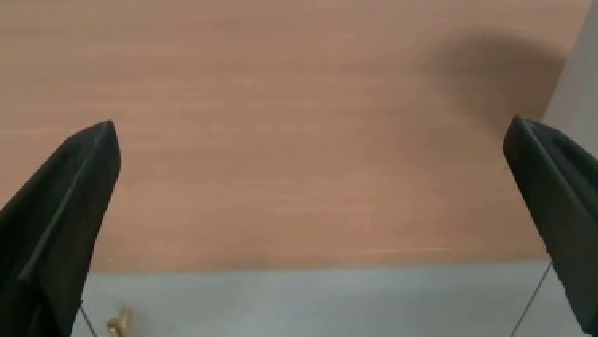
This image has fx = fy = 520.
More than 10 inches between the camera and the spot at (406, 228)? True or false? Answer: True.
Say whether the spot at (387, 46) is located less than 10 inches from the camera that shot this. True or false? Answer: False.
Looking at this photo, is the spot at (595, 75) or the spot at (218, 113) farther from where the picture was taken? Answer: The spot at (218, 113).
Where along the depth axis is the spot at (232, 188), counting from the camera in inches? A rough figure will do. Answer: About 16 inches.
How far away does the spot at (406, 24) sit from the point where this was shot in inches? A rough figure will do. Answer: About 24 inches.
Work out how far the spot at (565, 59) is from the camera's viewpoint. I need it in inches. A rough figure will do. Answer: About 22 inches.
